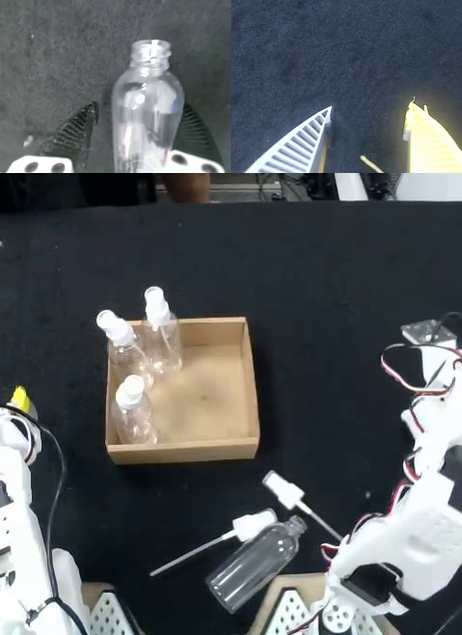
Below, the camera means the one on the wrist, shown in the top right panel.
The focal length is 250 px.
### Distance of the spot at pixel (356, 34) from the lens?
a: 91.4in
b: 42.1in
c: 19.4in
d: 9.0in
d: 9.0in

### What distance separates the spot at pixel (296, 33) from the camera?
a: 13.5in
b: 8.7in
b: 8.7in

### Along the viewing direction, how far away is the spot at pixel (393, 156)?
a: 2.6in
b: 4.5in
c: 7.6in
c: 7.6in

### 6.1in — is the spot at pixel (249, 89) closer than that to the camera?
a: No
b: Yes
a: No

